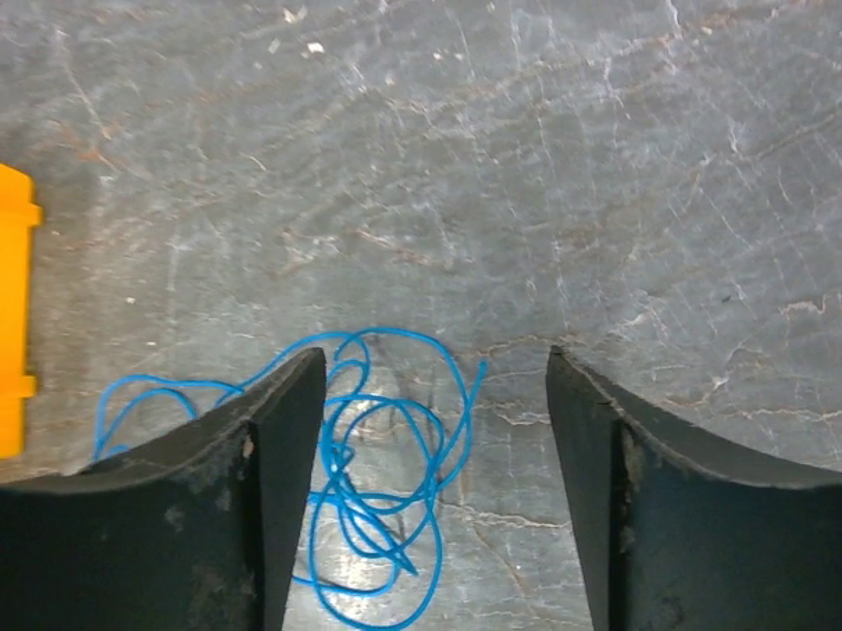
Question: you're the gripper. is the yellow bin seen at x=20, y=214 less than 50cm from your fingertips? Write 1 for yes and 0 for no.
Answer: 1

